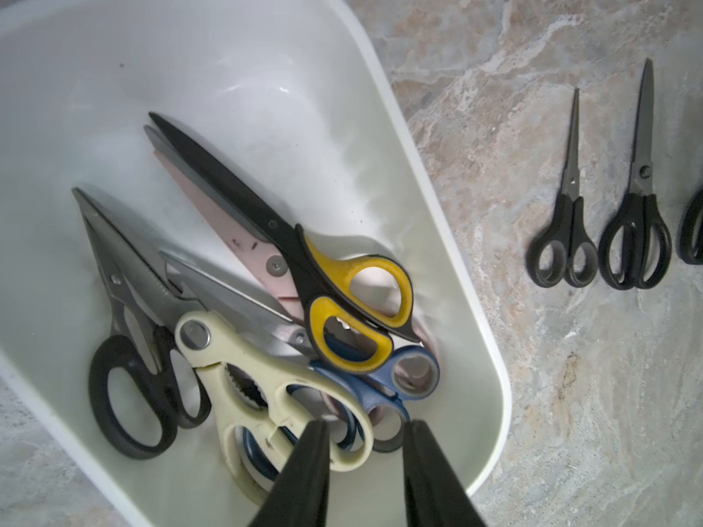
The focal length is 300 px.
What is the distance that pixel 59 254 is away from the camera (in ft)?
0.469

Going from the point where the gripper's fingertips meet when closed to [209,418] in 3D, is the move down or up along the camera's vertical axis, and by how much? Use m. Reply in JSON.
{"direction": "down", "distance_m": 0.028}

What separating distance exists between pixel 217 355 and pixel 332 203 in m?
0.099

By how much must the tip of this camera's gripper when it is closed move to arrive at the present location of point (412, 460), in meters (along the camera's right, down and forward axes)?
(0.011, -0.003, -0.018)

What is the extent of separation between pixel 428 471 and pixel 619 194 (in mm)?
284

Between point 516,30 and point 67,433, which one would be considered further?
point 516,30

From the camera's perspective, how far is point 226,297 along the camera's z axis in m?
0.169

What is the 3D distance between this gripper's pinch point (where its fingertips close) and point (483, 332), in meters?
0.084

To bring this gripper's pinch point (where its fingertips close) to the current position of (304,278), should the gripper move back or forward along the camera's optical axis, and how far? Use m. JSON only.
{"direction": "forward", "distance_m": 0.071}

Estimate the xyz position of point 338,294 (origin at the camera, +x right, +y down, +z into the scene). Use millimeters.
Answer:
(-7, 16, 165)

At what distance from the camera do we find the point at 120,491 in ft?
0.371

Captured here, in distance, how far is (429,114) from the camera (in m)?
0.198

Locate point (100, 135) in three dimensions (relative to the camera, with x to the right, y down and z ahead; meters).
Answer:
(-0.119, -0.057, 0.148)

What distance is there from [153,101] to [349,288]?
0.444 feet

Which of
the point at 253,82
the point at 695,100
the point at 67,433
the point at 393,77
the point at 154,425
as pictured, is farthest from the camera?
the point at 695,100

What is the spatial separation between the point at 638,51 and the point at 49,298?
0.411 m

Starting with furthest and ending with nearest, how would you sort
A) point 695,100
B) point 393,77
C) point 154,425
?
point 695,100, point 393,77, point 154,425

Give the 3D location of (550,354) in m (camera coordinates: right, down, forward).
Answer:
(0.167, 0.071, 0.237)

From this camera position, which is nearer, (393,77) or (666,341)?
(393,77)

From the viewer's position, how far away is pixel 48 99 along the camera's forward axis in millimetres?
140

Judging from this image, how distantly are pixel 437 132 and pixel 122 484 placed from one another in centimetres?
23.4

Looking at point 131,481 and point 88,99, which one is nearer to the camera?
point 131,481

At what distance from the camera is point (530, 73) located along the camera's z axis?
0.210m

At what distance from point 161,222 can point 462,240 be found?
188mm

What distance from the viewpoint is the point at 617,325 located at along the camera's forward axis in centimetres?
24.7

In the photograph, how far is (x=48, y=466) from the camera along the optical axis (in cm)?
17.6

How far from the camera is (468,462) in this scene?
0.158 m
